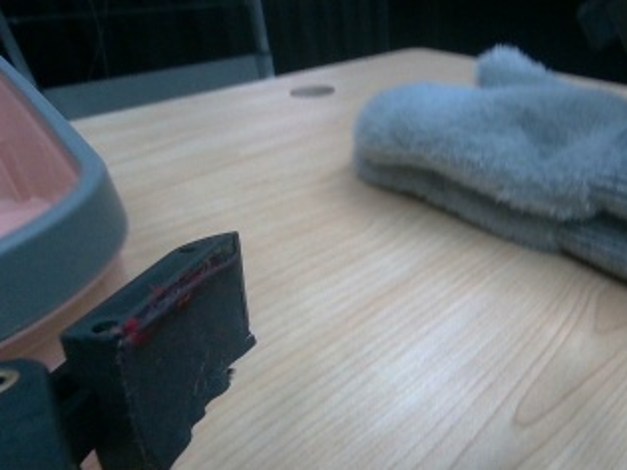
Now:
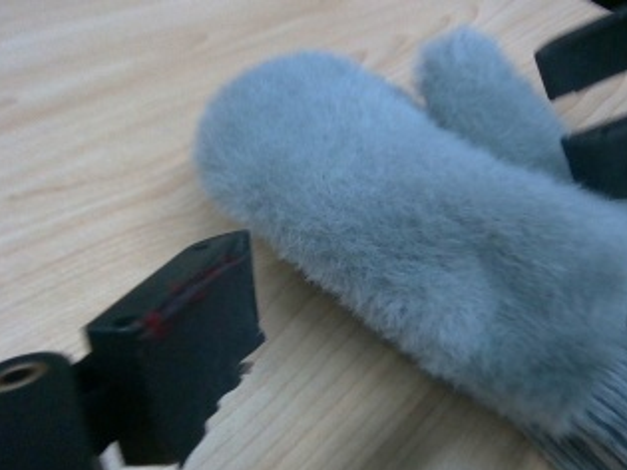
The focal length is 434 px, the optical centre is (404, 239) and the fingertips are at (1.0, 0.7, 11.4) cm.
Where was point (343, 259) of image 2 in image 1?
[446, 139]
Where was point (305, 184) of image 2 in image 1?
[422, 112]
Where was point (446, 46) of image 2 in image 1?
[490, 57]
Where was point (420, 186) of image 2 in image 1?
[488, 98]
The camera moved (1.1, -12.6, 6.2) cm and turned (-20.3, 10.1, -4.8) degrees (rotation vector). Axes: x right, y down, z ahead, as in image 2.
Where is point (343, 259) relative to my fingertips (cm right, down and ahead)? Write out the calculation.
In image 1: (446, 139)
Lens distortion: small
With the camera's turn undone = (446, 139) rotated by (20.3, -10.1, 4.8) degrees = (386, -44)
Parallax in y = -44 − 259 = -303 px
Pixels from centre = -44 − 239 = -283 px
Depth = (focal length × move down − pixels from centre × move ahead) ÷ parallax = (434 × (-12.6) − (-283) × 6.2) ÷ (-303) = (-5468.4 − (-1754.6)) ÷ (-303) = -3713.8 ÷ (-303) = 12.3 cm
Right of the camera = (x − centre x) × depth ÷ focal length = (343 − 404) × 12.3 ÷ 434 = -1.7 cm
Down from the camera = (y − centre y) × depth ÷ focal length = (259 − 239) × 12.3 ÷ 434 = 0.6 cm
From the fingertips = (right, down, depth) − fingertips = (-1.7, 0.6, 12.3) − (1.0, 0.7, 11.4) = (-2.7, -0.1, 0.9) cm
Between the fingers? maybe
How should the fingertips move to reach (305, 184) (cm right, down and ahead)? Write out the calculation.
In image 1: (422, 112)
Lens distortion: small
With the camera's turn undone = (422, 112) rotated by (20.3, -10.1, 4.8) degrees = (361, -86)
Parallax in y = -86 − 184 = -270 px
Pixels from centre = -86 − 239 = -325 px
Depth = (focal length × move down − pixels from centre × move ahead) ÷ parallax = (434 × (-12.6) − (-325) × 6.2) ÷ (-270) = (-5468.4 − (-2015)) ÷ (-270) = -3453.4 ÷ (-270) = 12.8 cm
Right of the camera = (x − centre x) × depth ÷ focal length = (305 − 404) × 12.8 ÷ 434 = -2.9 cm
Down from the camera = (y − centre y) × depth ÷ focal length = (184 − 239) × 12.8 ÷ 434 = -1.6 cm
From the fingertips = (right, down, depth) − fingertips = (-2.9, -1.6, 12.8) − (1.0, 0.7, 11.4) = (-3.9, -2.3, 1.4) cm
Between the fingers? no
